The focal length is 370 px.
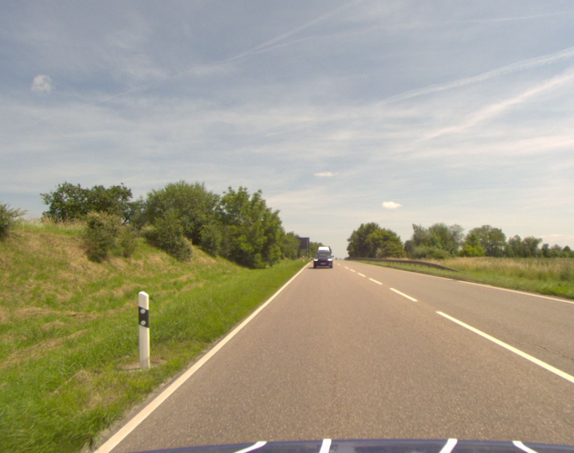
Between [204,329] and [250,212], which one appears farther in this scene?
[250,212]

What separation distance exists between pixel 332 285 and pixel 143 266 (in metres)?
8.59

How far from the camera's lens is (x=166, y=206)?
3615 centimetres

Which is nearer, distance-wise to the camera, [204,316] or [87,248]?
[204,316]

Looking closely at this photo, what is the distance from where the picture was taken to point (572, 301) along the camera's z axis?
9.23 meters

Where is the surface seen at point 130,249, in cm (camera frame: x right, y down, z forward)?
(-652, 103, 1662)

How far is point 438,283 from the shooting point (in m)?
16.3

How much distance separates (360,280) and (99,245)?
474 inches

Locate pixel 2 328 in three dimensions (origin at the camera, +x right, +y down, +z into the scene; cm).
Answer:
(-574, 212, 816)

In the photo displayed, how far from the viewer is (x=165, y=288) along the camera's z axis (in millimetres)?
15684

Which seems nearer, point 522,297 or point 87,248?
point 522,297

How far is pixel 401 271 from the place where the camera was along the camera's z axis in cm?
2644

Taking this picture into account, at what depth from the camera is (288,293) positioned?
14742 mm

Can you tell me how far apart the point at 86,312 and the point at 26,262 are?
281 centimetres

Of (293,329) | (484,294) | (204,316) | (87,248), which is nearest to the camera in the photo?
(293,329)

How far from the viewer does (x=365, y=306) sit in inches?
411

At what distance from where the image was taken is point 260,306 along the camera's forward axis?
1138cm

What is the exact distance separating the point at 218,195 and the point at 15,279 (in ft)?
88.1

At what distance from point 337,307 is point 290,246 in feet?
218

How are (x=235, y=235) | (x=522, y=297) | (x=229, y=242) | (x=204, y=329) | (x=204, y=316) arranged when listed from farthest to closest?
(x=235, y=235) → (x=229, y=242) → (x=522, y=297) → (x=204, y=316) → (x=204, y=329)

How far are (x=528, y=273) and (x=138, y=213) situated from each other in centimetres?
4020

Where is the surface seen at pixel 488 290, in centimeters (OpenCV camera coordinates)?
(754, 235, 1291)

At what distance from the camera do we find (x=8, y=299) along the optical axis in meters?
9.53
